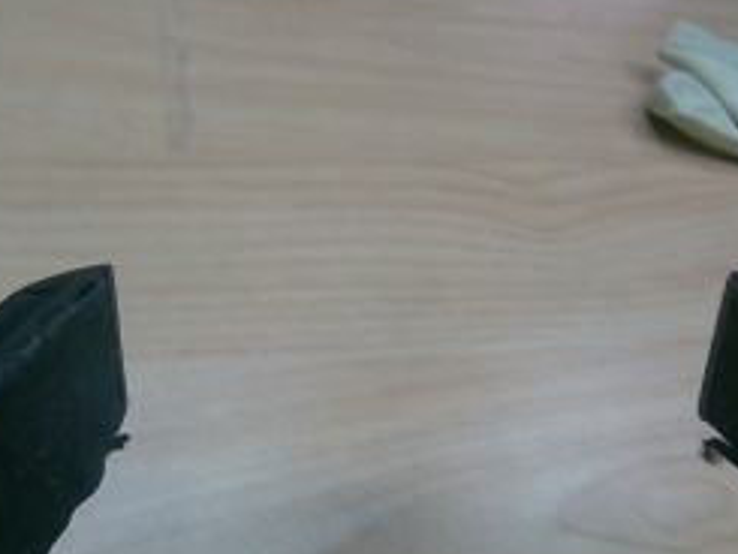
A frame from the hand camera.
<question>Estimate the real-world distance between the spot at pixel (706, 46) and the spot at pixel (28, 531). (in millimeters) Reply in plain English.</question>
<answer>Around 338 mm.</answer>
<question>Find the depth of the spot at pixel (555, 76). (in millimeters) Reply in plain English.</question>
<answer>About 312 mm.</answer>
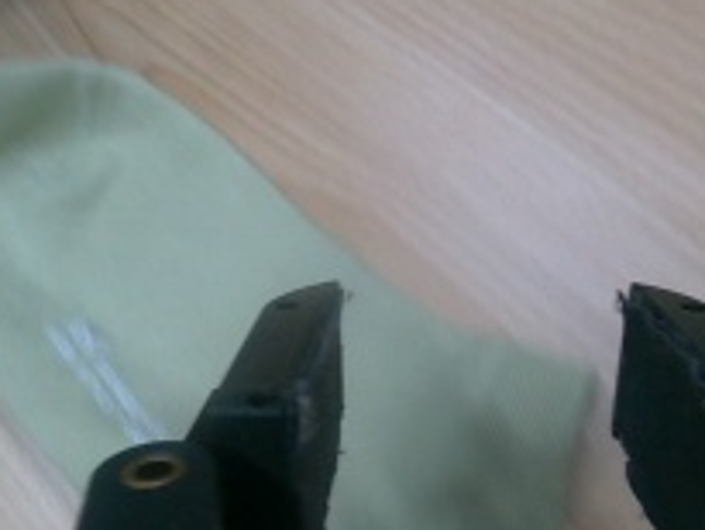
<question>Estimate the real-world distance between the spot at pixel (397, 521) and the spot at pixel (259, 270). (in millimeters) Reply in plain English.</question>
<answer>Around 67 mm.</answer>
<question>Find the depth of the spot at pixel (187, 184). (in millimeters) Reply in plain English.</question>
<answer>About 191 mm.</answer>
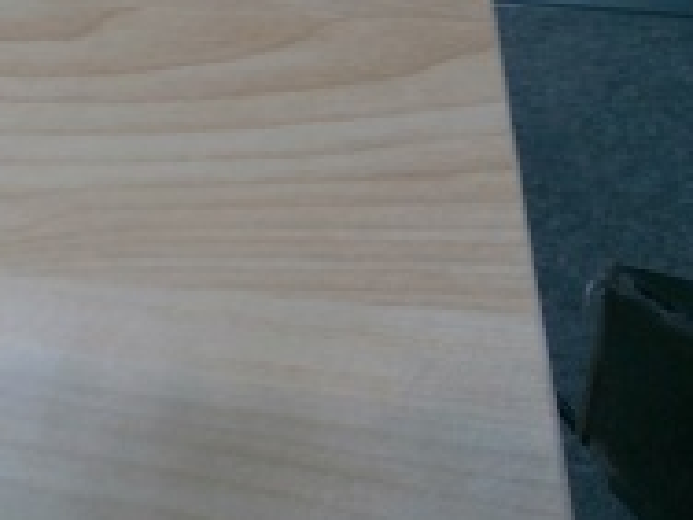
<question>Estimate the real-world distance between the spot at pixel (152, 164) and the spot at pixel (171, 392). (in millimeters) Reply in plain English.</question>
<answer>Around 56 mm.</answer>
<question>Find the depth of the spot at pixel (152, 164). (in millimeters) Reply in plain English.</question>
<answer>About 167 mm.</answer>
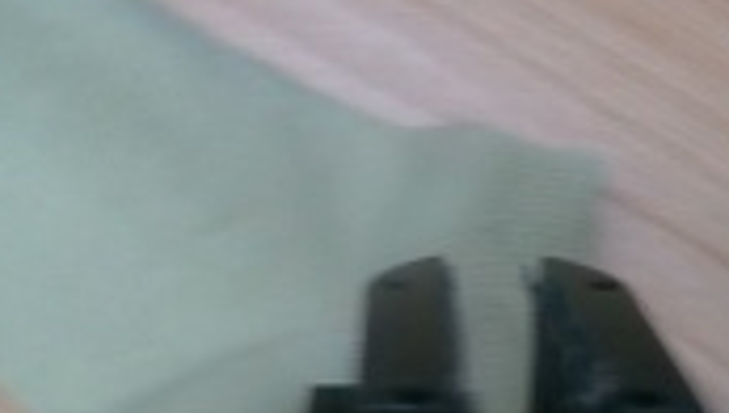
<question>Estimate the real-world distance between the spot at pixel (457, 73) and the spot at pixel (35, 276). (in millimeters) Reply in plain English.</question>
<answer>Around 81 mm.</answer>
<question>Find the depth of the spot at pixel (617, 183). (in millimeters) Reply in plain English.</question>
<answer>About 158 mm.</answer>
